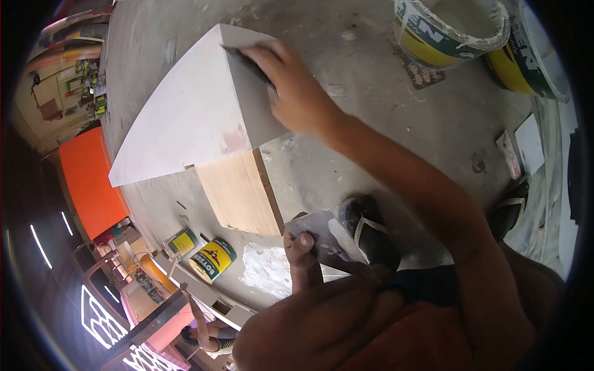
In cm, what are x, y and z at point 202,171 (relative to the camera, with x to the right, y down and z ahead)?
(-17.9, -1.1, 33.9)

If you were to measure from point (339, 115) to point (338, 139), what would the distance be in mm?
37

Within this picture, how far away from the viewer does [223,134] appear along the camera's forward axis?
24.6 centimetres

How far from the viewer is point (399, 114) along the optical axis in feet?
1.093

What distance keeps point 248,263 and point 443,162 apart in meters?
0.908

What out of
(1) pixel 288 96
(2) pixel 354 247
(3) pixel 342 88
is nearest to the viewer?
(2) pixel 354 247

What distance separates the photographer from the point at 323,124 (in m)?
0.213

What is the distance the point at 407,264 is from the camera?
0.436 meters

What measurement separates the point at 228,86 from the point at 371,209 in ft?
1.313

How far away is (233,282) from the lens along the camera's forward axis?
3.711 ft

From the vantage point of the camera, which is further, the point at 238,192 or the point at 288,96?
the point at 238,192

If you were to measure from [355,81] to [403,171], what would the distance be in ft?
0.799

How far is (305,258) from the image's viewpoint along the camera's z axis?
248 mm

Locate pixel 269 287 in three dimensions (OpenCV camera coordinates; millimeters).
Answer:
(-137, 597, 907)

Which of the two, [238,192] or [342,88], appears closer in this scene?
[238,192]

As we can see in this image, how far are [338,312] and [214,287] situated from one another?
6.008 ft

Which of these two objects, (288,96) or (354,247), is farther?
(288,96)

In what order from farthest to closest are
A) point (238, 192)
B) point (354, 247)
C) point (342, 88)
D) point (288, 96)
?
1. point (342, 88)
2. point (238, 192)
3. point (288, 96)
4. point (354, 247)

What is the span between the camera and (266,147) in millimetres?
518

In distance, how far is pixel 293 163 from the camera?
508 mm

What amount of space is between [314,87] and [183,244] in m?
1.173

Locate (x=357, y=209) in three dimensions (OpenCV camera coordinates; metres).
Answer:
(0.154, 0.078, 0.443)

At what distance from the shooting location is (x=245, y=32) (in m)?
0.219
